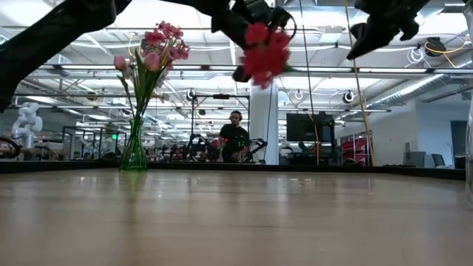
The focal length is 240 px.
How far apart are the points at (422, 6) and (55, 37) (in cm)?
70.5
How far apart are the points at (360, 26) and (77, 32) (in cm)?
61.9
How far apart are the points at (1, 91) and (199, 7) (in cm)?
40.9
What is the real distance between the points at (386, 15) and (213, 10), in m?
0.363
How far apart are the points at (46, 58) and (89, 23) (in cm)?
10.0
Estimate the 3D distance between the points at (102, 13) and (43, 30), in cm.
10.3
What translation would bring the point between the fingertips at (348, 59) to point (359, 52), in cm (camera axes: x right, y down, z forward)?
1.7, -1.2, -1.5
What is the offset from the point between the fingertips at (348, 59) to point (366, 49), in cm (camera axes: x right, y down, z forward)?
2.9, -1.6, -2.0
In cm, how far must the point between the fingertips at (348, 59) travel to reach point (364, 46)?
4.0
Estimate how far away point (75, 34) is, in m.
0.459
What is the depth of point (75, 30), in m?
0.450
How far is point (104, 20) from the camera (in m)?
0.485
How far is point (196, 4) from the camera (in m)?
0.558
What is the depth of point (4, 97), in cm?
40.1
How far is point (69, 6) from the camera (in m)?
0.430
